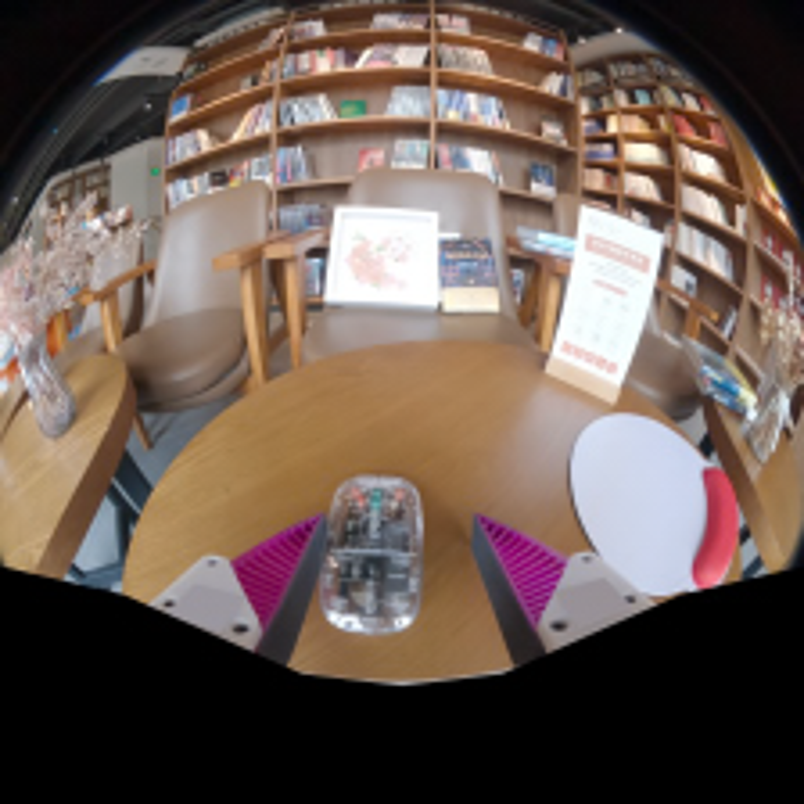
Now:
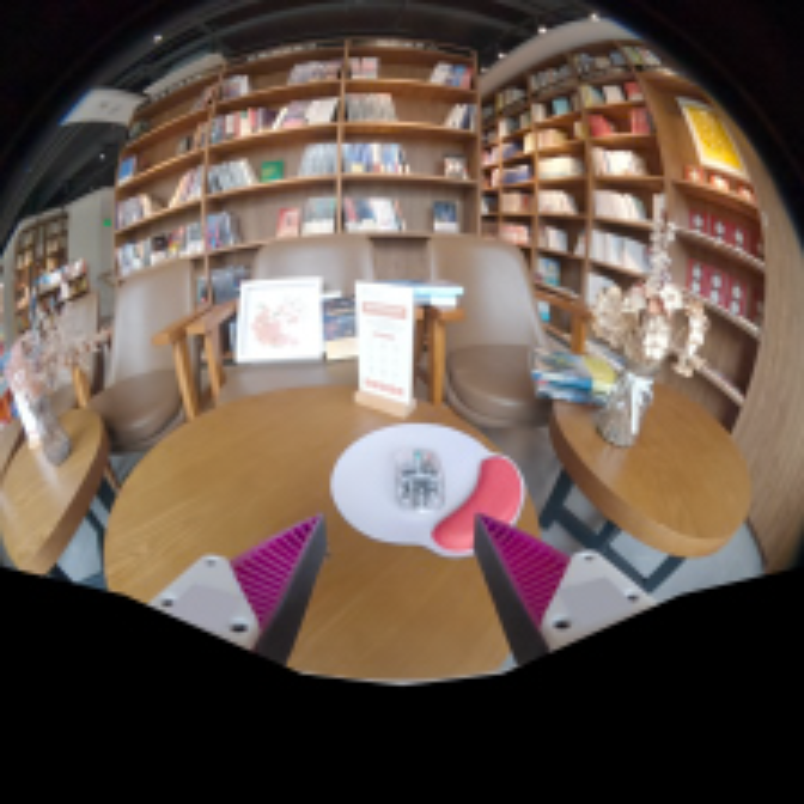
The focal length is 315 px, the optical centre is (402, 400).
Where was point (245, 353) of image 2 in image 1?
[337, 292]
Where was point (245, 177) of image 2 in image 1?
[324, 112]
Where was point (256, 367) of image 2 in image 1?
[350, 311]
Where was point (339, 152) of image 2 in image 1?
[432, 96]
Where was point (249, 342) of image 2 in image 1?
[342, 279]
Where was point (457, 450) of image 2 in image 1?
[680, 456]
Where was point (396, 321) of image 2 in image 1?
[633, 271]
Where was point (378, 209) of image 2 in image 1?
[475, 160]
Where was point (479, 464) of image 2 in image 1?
[702, 476]
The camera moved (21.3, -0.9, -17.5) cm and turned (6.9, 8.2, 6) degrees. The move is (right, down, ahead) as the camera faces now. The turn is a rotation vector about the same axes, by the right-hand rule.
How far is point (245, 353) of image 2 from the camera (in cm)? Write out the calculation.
In image 1: (337, 292)
Lens distortion: too large to triangulate
Estimated depth ≈ 94.5 cm
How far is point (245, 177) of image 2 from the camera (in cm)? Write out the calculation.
In image 1: (324, 112)
Lens distortion: too large to triangulate
Estimated depth ≈ 136.9 cm
